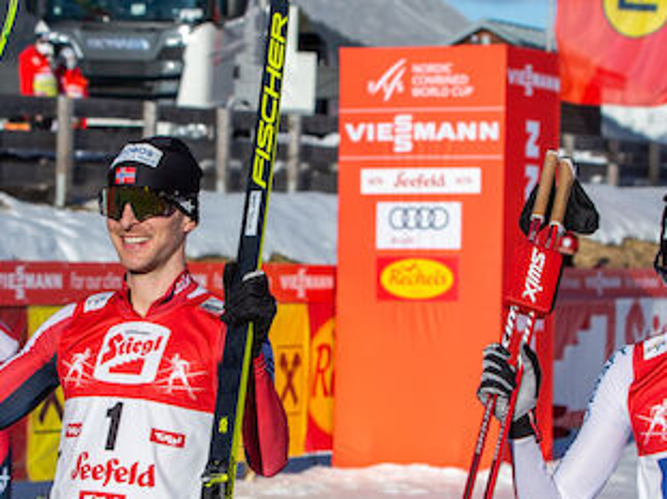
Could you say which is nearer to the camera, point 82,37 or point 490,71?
point 490,71

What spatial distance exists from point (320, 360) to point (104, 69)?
11789 millimetres

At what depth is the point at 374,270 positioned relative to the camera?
15.3 m

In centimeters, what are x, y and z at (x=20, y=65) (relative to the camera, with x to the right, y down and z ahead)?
(-458, -270, 2654)

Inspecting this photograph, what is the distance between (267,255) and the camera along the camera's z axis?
2287 centimetres

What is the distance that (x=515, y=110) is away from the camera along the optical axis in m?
15.1

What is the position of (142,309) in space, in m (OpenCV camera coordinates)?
(-0.49, 0.15, 4.65)

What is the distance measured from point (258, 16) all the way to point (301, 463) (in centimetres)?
1275

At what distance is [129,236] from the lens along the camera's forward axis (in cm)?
460

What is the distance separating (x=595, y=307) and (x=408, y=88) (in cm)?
337

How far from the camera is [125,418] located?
4518 millimetres

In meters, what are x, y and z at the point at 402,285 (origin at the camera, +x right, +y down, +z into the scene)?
(0.57, 0.30, 15.17)

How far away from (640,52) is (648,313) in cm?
543

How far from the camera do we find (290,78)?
31.1 metres

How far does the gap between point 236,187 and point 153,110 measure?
7.37ft

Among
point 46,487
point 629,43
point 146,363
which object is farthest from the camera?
point 629,43

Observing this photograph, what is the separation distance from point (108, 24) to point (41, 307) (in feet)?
44.4

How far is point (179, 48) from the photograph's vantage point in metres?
26.0

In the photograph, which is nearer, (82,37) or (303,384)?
(303,384)

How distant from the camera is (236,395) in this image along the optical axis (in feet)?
14.3

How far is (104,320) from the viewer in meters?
4.66

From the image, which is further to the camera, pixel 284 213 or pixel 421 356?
pixel 284 213

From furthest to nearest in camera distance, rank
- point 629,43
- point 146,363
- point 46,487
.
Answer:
point 629,43 → point 46,487 → point 146,363
